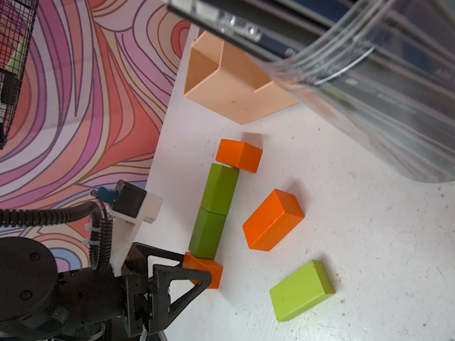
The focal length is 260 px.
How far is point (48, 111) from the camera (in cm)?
56.6
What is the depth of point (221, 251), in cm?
36.4
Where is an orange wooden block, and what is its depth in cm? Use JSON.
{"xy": [210, 263], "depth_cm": 35.2}
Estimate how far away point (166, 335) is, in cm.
44.0
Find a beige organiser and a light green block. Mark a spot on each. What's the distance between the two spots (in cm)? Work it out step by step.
Beige organiser: at (226, 84), depth ≈ 27.9 cm
Light green block: at (304, 289), depth ≈ 23.2 cm
Difference across the image ≈ 20.4 cm
Depth difference = 27.9 − 23.2 = 4.7 cm
Straight-line distance = √(difference across the image² + depth difference²) = √(20.4² + 4.7²) = 20.9 cm
